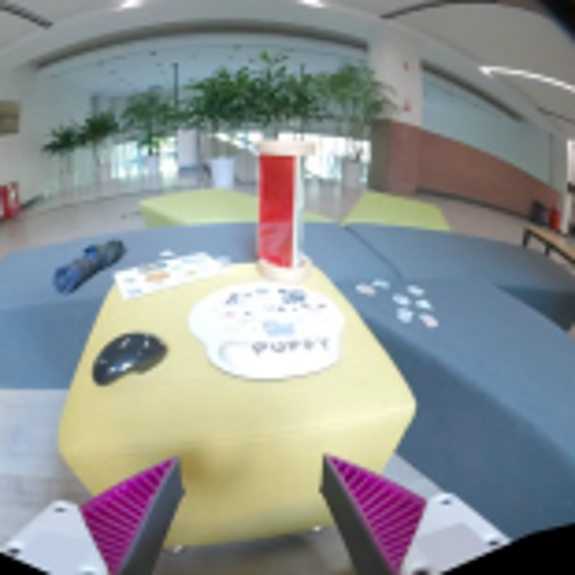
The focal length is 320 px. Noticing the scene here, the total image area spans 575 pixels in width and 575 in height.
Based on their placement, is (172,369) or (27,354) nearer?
(172,369)

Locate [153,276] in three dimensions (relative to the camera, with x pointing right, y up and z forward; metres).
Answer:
(-0.255, 0.027, 0.591)

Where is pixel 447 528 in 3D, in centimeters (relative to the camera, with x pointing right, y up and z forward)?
(5.4, -7.1, 7.0)

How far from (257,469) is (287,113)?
4270 millimetres

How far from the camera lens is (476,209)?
15.287 feet

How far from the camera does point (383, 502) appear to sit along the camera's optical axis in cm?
9.6

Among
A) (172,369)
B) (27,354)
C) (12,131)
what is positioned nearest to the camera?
(172,369)

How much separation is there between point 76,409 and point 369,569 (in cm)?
34.6

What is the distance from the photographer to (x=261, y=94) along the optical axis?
3.574 metres

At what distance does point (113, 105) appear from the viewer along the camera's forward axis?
5.178 metres

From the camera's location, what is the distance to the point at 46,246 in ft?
3.126

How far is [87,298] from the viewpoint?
630 millimetres

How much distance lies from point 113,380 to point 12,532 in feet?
1.965

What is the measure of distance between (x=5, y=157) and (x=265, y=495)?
19.382ft

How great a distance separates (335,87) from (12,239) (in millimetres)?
4428

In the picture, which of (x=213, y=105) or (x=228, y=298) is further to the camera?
(x=213, y=105)

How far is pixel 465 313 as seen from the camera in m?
0.633

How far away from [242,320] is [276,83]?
421.2cm

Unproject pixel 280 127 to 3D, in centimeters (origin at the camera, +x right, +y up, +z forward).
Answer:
(-4.0, 243.6, 451.1)

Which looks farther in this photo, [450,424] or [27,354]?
[27,354]

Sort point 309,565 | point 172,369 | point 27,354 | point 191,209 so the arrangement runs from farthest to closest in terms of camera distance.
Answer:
point 191,209, point 27,354, point 309,565, point 172,369

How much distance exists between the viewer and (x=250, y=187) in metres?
4.137

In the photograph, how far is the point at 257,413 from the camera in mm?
314
